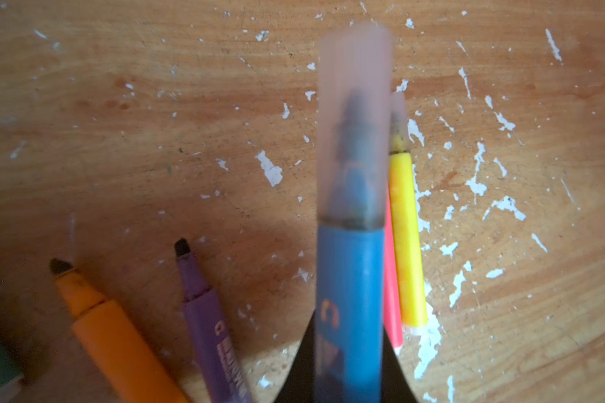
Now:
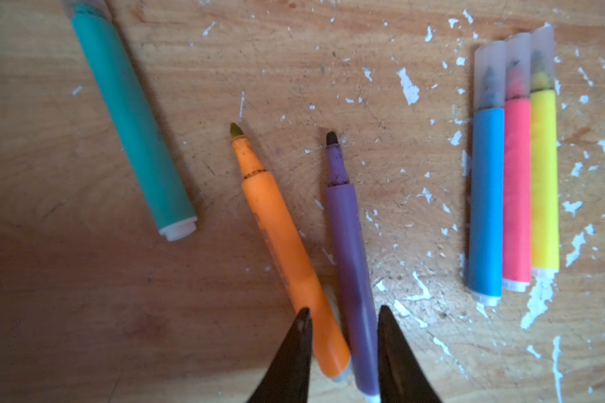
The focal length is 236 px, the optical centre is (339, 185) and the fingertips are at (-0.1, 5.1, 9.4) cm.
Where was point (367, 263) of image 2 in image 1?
[240, 369]
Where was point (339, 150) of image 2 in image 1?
[189, 260]
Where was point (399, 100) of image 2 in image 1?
[262, 184]
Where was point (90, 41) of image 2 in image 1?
out of view
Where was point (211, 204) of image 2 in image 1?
[45, 349]
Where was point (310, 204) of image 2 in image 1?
[171, 317]
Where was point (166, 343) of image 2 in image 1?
out of view
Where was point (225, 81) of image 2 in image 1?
[47, 206]
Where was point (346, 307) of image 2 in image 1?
out of view
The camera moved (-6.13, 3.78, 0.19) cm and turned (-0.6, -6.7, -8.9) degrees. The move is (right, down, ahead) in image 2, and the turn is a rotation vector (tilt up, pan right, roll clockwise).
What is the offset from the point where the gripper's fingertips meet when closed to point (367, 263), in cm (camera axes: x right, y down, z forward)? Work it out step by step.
Same point in image 1: (240, 369)
Lens distortion: small
With the camera's turn undone = (240, 369) rotated by (0.6, 6.7, 8.9) degrees = (246, 342)
Disparity in x = 246 − 367 = -121 px
Pixels from centre = 246 − 339 = -93 px
Depth = (focal length × move right − pixels from centre × move ahead) / disparity = (236 × (-6.13) − (-93) × 0.19) / (-121) = (-1446.68 − (-17.67)) / (-121) = -1429.01 / (-121) = 11.8 cm
Right of the camera ≈ 1.4 cm
Down from the camera ≈ 3.6 cm
Offset = (right, down, depth) − fingertips = (1.4, 3.6, 11.8) − (-0.1, 5.1, 9.4) = (1.5, -1.5, 2.4) cm
Between the fingers? no
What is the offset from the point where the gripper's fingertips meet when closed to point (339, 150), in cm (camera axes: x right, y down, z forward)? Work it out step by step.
Same point in image 1: (189, 260)
Lens distortion: small
With the camera's turn undone = (189, 260) rotated by (0.6, 6.7, 8.9) degrees = (217, 232)
Disparity in x = 217 − 339 = -122 px
Pixels from centre = 217 − 339 = -122 px
Depth = (focal length × move right − pixels from centre × move ahead) / disparity = (236 × (-6.13) − (-122) × 0.19) / (-122) = (-1446.68 − (-23.18)) / (-122) = -1423.5 / (-122) = 11.7 cm
Right of the camera = (x − centre x) × depth / focal length = (339 − 339) × 11.7 / 236 = 0.0 cm
Down from the camera = (y − centre y) × depth / focal length = (150 − 185) × 11.7 / 236 = -1.7 cm
Offset = (right, down, depth) − fingertips = (0.0, -1.7, 11.7) − (-0.1, 5.1, 9.4) = (0.1, -6.8, 2.3) cm
Between the fingers? no
